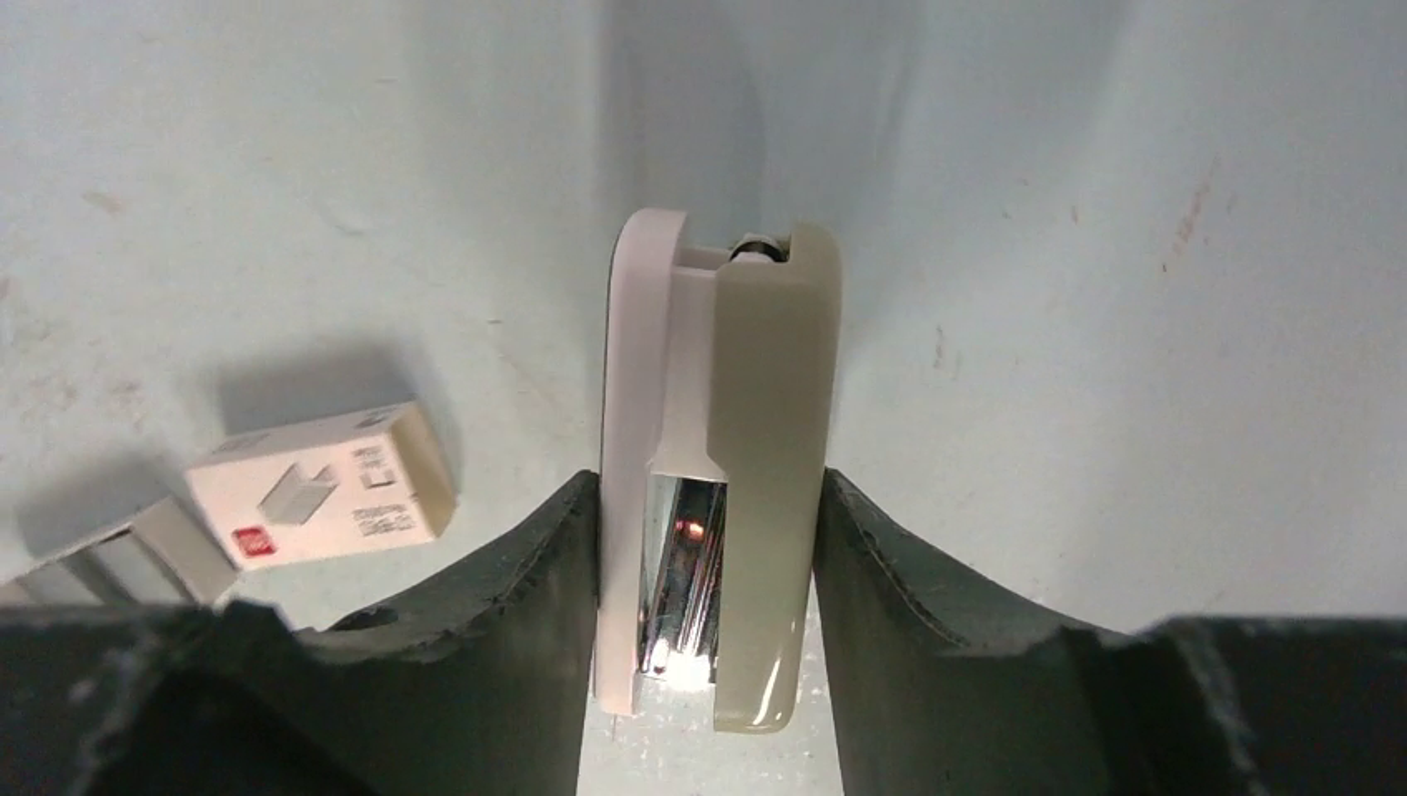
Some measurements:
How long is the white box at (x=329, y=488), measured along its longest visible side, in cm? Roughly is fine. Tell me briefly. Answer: I make the white box at (x=329, y=488) about 6cm.
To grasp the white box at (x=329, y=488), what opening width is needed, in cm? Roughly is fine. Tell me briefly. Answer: My estimate is 3cm.
